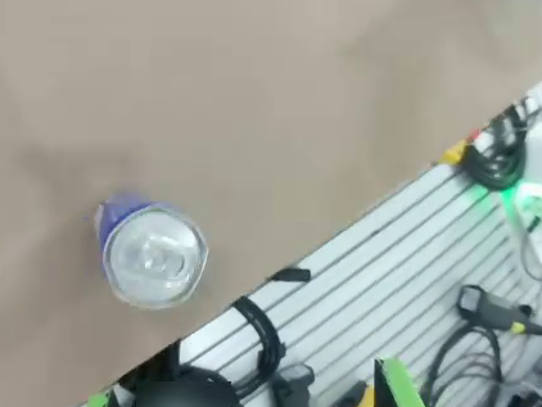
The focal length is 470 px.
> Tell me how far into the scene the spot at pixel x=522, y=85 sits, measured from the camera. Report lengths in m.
approximately 0.515 meters
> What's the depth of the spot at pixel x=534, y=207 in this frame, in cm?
approximately 67.5 centimeters
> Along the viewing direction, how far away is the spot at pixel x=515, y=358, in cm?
approximately 75.1 centimeters
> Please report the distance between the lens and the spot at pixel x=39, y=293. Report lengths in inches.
approximately 12.4 inches
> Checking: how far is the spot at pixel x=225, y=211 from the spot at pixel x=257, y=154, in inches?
approximately 2.1 inches
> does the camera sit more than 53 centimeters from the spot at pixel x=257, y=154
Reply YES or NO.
NO
